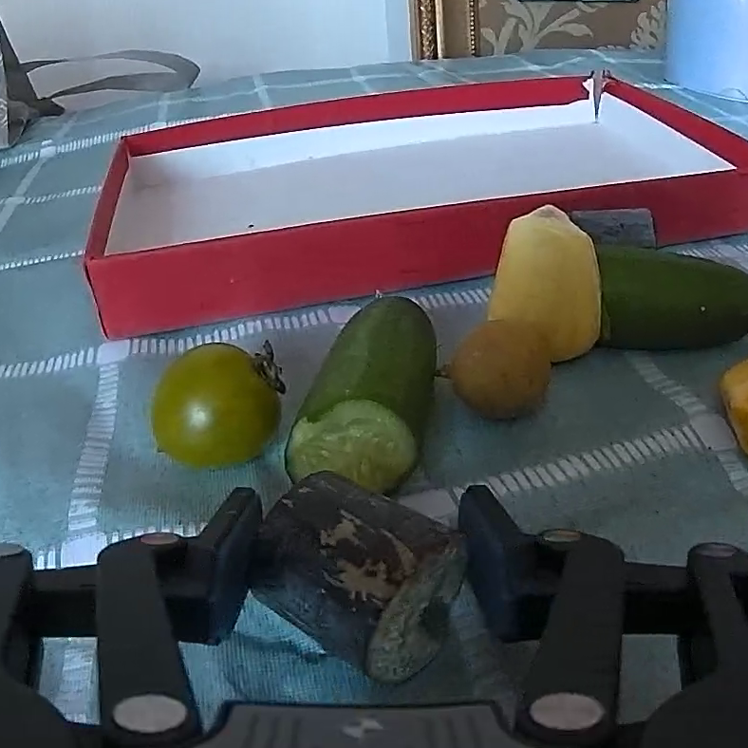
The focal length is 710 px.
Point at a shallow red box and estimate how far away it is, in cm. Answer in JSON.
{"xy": [354, 172], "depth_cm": 39.4}
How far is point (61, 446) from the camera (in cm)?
20.8
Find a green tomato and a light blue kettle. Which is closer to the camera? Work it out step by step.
Green tomato: pixel (216, 407), depth ≈ 18.5 cm
Light blue kettle: pixel (744, 34), depth ≈ 52.7 cm
Comparison: 18.5 < 52.7
Closer: green tomato
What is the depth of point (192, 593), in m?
0.097
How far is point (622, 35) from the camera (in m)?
0.815
